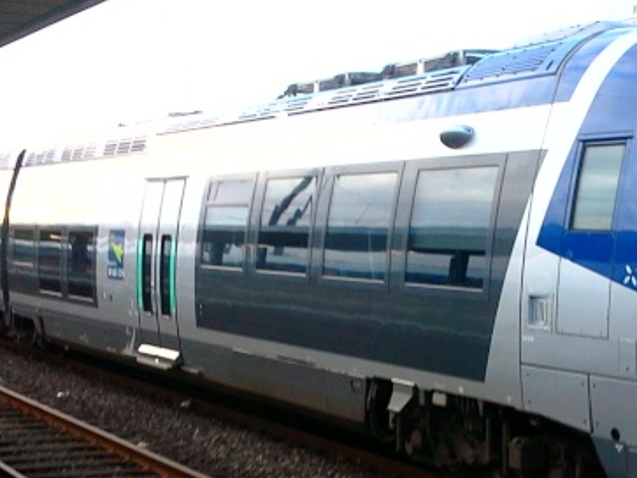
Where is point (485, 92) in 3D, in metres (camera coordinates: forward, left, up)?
(8.75, -1.11, 0.98)

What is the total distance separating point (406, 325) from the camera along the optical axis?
912 cm

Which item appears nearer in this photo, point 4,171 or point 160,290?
point 160,290

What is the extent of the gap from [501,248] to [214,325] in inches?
191

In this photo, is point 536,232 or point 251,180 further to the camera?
point 251,180

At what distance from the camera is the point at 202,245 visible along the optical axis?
502 inches

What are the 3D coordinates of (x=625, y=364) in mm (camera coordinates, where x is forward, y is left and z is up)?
(6923, -1657, -674)

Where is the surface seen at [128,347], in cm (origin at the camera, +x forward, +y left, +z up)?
(1476, 210, -121)

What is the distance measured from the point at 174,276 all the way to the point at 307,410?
2.87 m

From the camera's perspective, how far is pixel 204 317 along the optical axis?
12644mm

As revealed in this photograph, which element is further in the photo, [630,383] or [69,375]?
[69,375]

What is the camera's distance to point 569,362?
7356mm

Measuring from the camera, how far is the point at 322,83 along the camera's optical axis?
467 inches

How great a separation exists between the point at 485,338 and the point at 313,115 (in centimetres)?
357

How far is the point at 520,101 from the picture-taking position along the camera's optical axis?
327 inches

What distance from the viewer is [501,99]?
28.0 ft

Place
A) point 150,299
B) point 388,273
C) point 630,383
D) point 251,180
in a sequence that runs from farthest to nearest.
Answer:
point 150,299, point 251,180, point 388,273, point 630,383

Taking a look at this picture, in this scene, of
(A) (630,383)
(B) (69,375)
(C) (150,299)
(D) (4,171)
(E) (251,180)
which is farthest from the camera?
(D) (4,171)

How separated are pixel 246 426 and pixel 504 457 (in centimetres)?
477

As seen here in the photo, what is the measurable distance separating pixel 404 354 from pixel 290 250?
2.07 m

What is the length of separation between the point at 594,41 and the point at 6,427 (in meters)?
7.44

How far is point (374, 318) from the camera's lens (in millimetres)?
9543

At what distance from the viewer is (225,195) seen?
1245 cm
